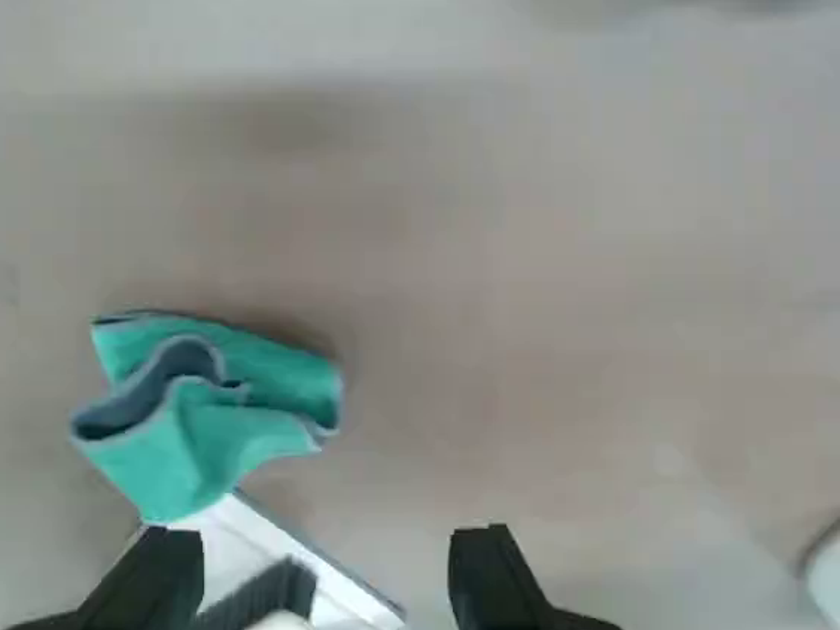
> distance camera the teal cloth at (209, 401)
29.3 cm.
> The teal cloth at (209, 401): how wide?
11.6 cm.
